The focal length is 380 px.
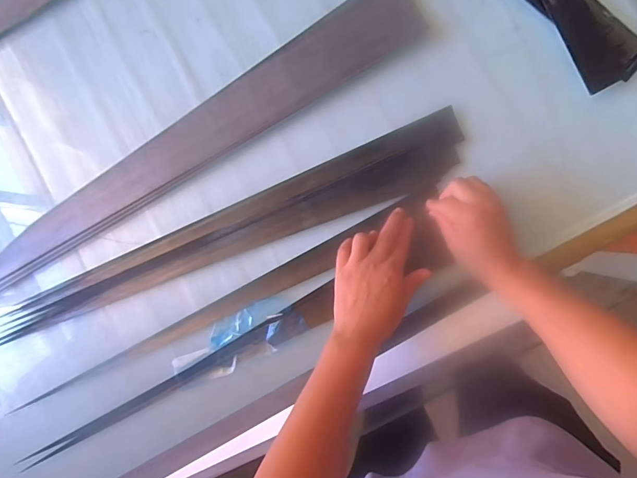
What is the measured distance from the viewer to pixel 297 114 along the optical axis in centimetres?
52.9

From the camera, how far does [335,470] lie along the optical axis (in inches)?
13.83

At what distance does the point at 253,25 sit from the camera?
550 millimetres

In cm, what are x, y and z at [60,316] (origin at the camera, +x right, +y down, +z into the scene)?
(-37.9, 11.4, 59.6)

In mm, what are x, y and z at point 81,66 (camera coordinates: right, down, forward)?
(-358, -262, 607)

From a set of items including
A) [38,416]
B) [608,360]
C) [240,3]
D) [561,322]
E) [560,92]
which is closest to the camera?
[608,360]

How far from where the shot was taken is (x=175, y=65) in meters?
0.573

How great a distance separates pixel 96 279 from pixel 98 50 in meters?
0.344

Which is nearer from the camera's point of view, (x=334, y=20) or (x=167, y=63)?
(x=334, y=20)

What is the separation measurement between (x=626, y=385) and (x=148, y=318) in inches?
22.46

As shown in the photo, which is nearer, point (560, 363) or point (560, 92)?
point (560, 363)

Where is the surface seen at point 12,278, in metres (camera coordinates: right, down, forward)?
(-0.461, 0.060, 0.617)

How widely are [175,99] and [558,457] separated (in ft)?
2.117

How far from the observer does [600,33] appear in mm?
433

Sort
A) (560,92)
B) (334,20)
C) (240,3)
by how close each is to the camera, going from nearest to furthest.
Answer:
(560,92)
(334,20)
(240,3)

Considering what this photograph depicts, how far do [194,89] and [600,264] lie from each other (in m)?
1.142

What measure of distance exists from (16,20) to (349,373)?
719 mm

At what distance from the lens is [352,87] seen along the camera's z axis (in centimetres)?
51.4

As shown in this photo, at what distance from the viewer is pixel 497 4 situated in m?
0.465

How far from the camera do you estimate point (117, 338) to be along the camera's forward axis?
23.19 inches

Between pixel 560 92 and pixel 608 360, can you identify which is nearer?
pixel 608 360

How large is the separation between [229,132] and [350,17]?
8.81 inches

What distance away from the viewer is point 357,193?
50.8cm
